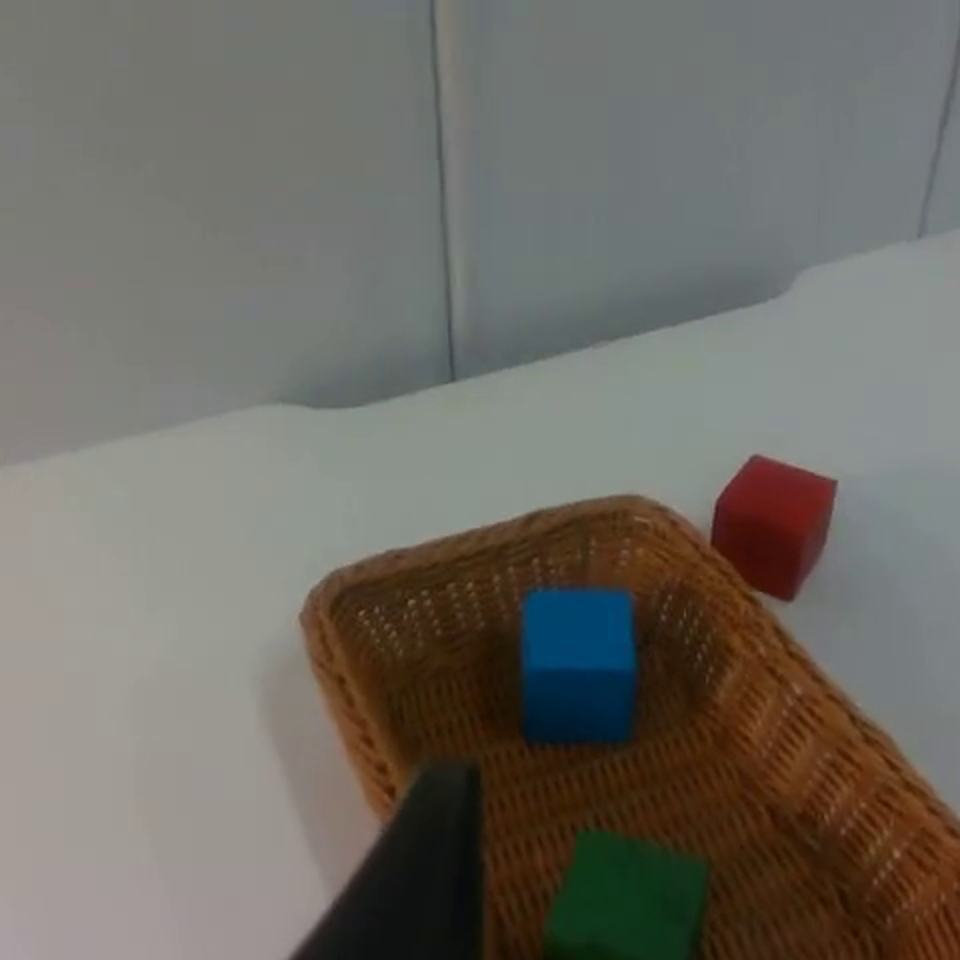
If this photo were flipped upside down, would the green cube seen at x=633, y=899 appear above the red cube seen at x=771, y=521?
Yes.

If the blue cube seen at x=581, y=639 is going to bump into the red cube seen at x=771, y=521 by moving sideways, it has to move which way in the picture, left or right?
Right.

